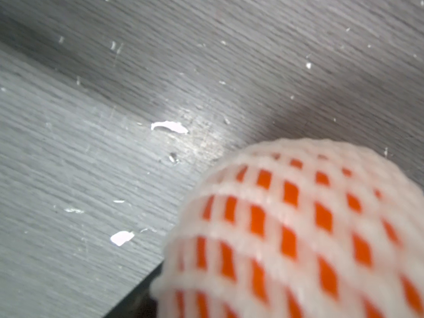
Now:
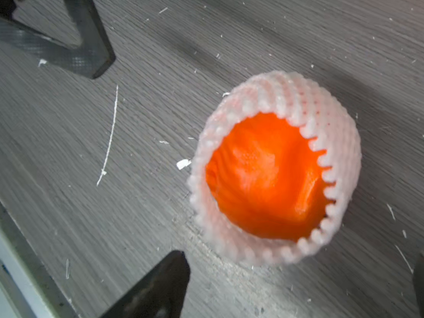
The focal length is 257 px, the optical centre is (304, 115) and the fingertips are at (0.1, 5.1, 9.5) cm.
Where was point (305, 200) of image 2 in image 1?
out of view
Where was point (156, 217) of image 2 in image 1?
[109, 304]
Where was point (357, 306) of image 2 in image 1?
out of view
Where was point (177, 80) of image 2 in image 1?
[47, 101]
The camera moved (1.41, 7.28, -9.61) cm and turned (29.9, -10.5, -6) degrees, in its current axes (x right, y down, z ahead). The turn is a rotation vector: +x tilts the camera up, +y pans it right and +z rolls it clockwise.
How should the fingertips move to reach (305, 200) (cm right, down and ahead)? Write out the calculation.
Same point in image 1: out of view, so can't triangulate
Estimated depth ≈ 10.8 cm
Right of the camera ≈ 0.0 cm
Down from the camera ≈ 3.3 cm
Offset = (right, down, depth) − fingertips = (0.0, 3.3, 10.8) − (0.1, 5.1, 9.5) = (-0.1, -1.8, 1.3) cm
Would closing now pinch that exact spot? no
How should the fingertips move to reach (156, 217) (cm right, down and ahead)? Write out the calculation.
Same point in image 1: (109, 304)
Lens distortion: small
With the camera's turn undone = (109, 304) rotated by (-29.9, 10.5, 6) degrees = (25, 552)
Parallax in y = 552 − 217 = 335 px
Pixels from centre = 552 − 115 = 437 px
Depth = (focal length × move down − pixels from centre × move ahead) / parallax = (257 × 7.28 − 437 × (-9.61)) / 335 = (1870.96 − (-4199.57)) / 335 = 6070.53 / 335 = 18.1 cm
Right of the camera ≈ -10.4 cm
Down from the camera ≈ 6.7 cm
Offset = (right, down, depth) − fingertips = (-10.4, 6.7, 18.1) − (0.1, 5.1, 9.5) = (-10.5, 1.6, 8.6) cm
Would closing now pinch that exact spot? no
